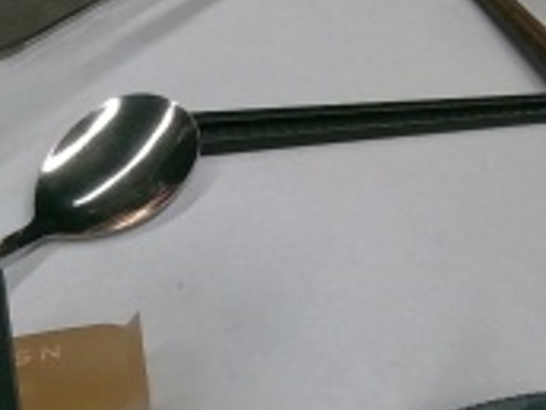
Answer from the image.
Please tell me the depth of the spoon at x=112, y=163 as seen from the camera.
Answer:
About 7.2in.
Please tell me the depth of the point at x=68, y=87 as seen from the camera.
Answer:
About 8.7in.
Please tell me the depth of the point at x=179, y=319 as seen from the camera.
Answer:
About 6.4in.
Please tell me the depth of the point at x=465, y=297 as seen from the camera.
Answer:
About 7.0in.
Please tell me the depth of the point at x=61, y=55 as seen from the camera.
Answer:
About 9.2in.
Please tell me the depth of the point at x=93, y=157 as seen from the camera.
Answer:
About 7.3in.
